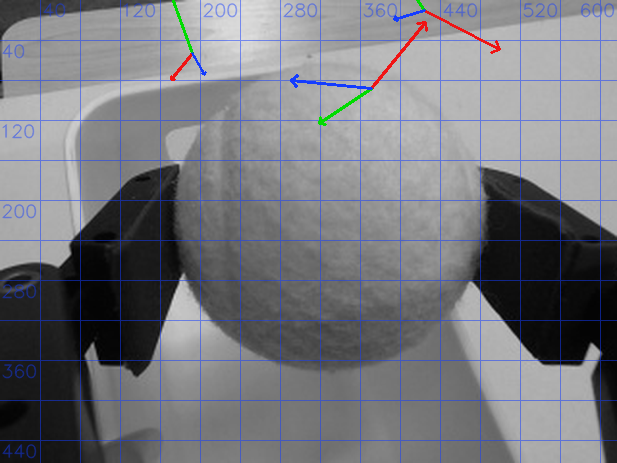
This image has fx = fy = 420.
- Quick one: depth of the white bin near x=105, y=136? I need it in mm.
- 142mm.
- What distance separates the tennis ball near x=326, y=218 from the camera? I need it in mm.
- 75mm.
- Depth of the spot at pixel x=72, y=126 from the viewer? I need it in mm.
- 129mm.
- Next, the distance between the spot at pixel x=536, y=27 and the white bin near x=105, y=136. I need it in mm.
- 343mm.
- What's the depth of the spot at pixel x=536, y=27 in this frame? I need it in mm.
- 336mm.
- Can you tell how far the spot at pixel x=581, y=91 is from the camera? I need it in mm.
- 307mm.
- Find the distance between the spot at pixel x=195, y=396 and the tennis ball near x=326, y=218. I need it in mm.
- 150mm.
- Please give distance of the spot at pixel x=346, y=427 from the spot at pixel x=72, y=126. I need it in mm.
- 163mm.
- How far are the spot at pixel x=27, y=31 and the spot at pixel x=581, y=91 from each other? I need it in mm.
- 399mm.
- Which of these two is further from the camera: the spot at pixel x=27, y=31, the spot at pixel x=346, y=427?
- The spot at pixel x=27, y=31.
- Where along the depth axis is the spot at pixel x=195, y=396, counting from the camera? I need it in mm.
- 190mm.
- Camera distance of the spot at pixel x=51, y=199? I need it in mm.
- 219mm.
